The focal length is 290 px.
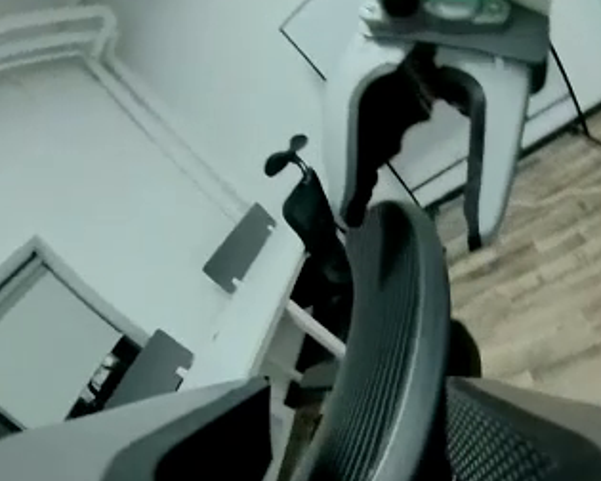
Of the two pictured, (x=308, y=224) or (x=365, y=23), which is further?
(x=308, y=224)

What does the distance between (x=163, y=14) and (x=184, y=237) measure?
5.453ft

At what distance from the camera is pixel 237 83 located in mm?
1956

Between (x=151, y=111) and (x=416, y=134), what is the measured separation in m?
2.007

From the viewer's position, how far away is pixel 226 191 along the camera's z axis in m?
2.265

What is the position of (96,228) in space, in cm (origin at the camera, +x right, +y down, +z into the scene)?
(-113.7, -6.5, 148.9)

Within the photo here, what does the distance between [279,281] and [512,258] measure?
4.054ft

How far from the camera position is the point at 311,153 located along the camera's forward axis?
2125mm

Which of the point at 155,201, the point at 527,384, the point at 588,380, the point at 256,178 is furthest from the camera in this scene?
the point at 256,178

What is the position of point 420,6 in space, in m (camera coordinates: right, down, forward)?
(0.055, -0.119, 0.112)

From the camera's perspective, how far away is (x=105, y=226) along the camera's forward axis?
1532 mm

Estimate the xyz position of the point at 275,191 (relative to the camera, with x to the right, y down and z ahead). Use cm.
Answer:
(-20.8, -39.9, 237.4)

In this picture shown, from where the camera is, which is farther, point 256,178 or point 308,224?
point 256,178

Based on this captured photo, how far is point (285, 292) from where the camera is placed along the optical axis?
1.305 metres

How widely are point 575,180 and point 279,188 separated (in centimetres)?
211.0

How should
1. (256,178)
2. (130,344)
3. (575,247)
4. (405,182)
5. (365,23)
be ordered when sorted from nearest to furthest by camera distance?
(365,23), (575,247), (130,344), (405,182), (256,178)

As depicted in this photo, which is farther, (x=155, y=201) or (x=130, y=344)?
(x=155, y=201)

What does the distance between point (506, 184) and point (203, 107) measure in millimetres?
2404

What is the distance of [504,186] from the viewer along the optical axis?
11.0 centimetres

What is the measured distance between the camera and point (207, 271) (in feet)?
5.715

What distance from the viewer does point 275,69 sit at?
1.845 m

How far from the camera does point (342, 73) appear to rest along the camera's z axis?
6.30 inches

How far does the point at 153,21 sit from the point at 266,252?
1952 millimetres
